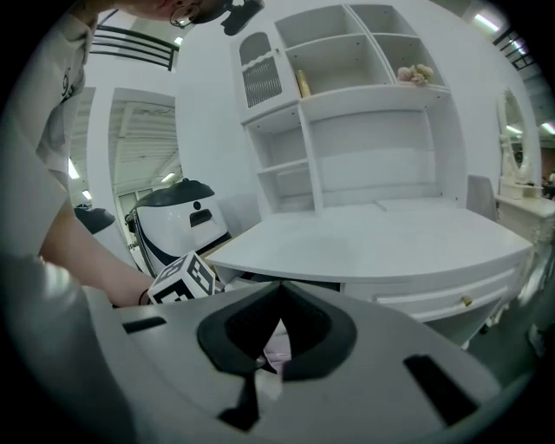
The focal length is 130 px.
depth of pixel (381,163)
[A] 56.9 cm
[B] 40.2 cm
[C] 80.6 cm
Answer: [A]
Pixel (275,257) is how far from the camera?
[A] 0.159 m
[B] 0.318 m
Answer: [B]
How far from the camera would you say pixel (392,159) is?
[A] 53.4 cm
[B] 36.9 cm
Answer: [A]
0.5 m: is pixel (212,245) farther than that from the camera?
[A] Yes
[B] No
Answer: [A]
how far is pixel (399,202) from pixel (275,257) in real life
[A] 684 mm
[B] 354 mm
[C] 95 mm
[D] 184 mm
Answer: [A]
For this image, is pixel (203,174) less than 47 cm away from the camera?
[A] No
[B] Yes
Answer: [A]
